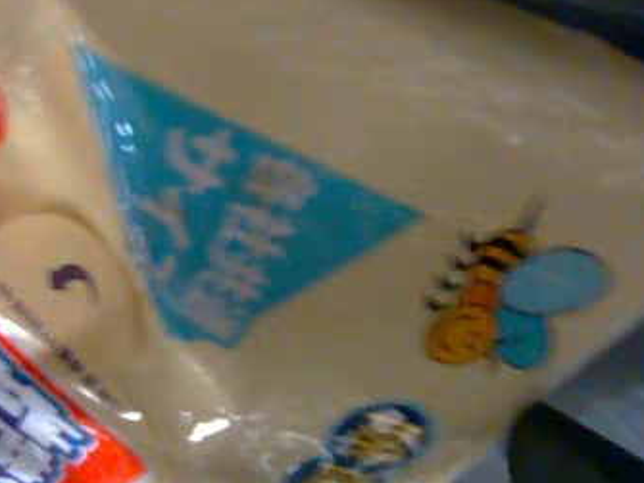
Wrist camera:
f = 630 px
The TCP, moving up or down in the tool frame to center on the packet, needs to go 0.033 m up.
